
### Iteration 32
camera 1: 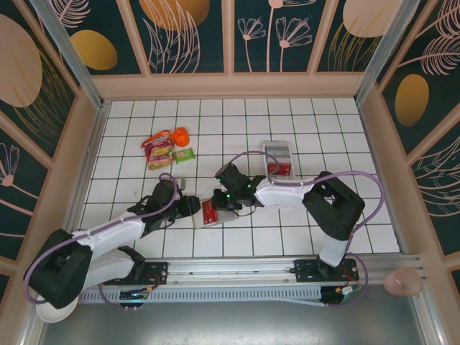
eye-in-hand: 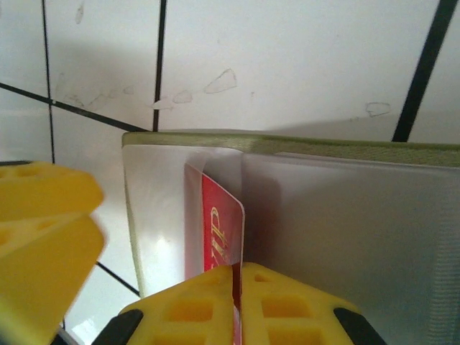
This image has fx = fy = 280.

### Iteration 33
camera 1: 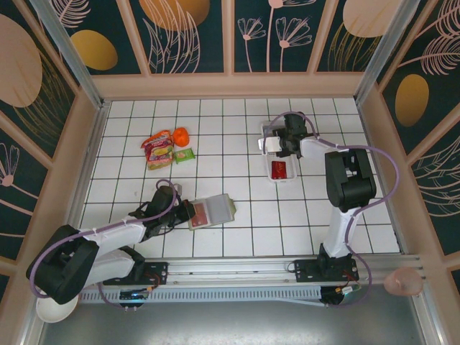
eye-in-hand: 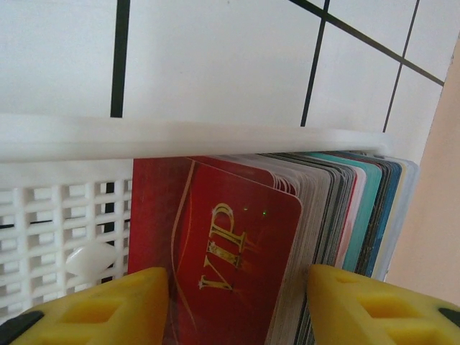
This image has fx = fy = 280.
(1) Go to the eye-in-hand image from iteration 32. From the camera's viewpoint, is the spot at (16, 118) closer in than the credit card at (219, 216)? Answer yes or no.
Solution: no
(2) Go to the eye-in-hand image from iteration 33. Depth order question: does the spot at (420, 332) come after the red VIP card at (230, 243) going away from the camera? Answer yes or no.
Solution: no
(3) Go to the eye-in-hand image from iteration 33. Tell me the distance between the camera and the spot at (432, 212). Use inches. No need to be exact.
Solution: 12 inches
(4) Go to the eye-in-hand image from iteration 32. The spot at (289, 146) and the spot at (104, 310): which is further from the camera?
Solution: the spot at (104, 310)
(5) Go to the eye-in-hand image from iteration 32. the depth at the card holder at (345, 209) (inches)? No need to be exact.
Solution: 4 inches
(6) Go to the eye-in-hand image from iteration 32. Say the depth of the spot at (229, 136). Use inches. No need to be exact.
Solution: 4 inches
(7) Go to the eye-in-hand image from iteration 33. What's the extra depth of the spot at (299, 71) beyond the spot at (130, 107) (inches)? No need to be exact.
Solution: 2 inches
